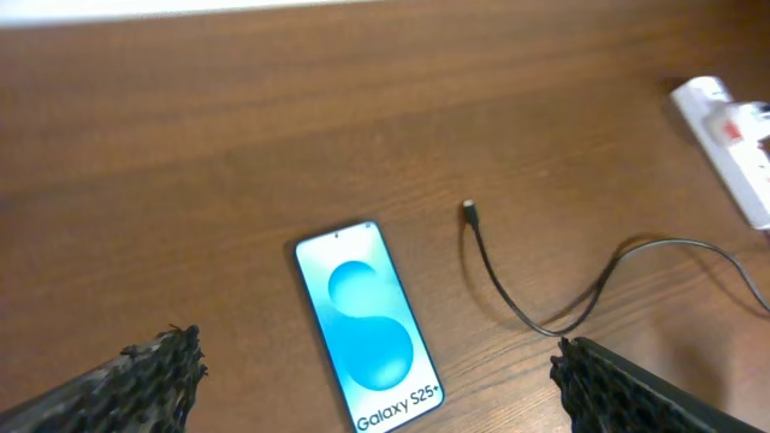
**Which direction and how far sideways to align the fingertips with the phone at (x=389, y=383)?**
It's 0.003 metres to the right.

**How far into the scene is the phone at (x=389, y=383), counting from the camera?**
I'd estimate 0.297 metres.

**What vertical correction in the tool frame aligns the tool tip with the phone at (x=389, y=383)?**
Around 0.172 metres down, I think.

